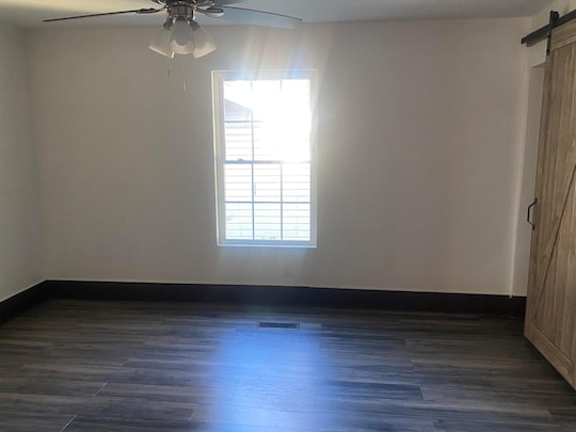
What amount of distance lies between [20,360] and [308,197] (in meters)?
2.64

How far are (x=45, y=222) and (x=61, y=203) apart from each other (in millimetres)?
257

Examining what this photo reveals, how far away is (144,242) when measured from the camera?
4602 millimetres

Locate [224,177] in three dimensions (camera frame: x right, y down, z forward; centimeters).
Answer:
(-59, -36, 455)

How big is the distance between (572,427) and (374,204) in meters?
2.25

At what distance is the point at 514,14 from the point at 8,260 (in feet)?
15.3

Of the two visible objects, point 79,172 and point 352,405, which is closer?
point 352,405

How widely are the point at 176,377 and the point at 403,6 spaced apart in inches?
122

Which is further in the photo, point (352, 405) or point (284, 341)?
point (284, 341)

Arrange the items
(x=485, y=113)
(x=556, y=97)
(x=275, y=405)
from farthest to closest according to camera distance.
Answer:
(x=485, y=113) → (x=556, y=97) → (x=275, y=405)

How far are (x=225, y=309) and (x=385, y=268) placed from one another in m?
1.50

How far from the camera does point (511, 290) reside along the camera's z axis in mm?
4281

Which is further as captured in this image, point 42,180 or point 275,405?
point 42,180

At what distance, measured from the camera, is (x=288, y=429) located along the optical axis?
257 cm

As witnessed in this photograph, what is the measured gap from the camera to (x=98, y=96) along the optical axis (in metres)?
4.43

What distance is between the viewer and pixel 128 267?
4648 millimetres

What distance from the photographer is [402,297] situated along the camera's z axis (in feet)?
14.5

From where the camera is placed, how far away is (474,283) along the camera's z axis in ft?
14.2

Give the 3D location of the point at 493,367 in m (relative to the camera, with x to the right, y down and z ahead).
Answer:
(1.39, 1.02, 3.31)

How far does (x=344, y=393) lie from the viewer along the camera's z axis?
295 centimetres

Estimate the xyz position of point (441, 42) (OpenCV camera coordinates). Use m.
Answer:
(1.26, -1.43, 4.12)

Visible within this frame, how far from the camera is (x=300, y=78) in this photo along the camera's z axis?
4.35 metres

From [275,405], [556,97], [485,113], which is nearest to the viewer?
[275,405]
